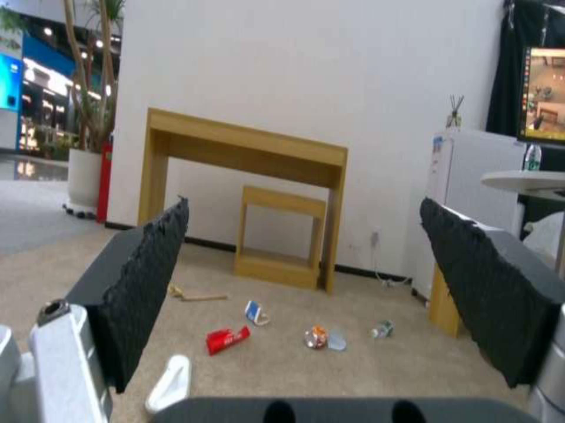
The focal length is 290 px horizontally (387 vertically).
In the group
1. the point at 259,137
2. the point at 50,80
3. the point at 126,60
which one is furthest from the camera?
the point at 50,80

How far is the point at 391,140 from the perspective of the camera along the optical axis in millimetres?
2498

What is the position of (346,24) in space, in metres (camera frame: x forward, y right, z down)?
(2.418, 0.556, -1.205)

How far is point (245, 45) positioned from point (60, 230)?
1806 millimetres

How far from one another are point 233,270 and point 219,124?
0.75m

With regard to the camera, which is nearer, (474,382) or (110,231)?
(474,382)

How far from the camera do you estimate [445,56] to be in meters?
2.48

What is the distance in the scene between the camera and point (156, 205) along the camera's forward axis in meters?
2.05

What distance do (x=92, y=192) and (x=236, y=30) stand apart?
5.545 ft

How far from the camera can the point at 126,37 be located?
232.0 centimetres

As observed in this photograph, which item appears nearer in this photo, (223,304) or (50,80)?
(223,304)

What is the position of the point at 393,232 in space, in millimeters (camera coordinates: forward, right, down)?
(2541, 998, 133)

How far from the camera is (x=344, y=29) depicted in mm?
2418

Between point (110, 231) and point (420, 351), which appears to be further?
point (110, 231)

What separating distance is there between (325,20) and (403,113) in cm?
90.7

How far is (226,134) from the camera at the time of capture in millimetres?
1836

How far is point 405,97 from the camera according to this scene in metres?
2.48

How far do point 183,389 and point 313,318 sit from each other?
0.83 metres

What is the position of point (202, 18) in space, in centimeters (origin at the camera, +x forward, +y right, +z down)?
(235.6, -65.7, -121.4)

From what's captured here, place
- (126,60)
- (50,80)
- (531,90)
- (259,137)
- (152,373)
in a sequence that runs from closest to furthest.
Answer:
(152,373) < (531,90) < (259,137) < (126,60) < (50,80)

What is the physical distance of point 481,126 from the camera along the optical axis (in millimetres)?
2529

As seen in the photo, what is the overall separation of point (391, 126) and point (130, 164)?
89.03 inches

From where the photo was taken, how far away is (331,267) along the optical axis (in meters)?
1.90
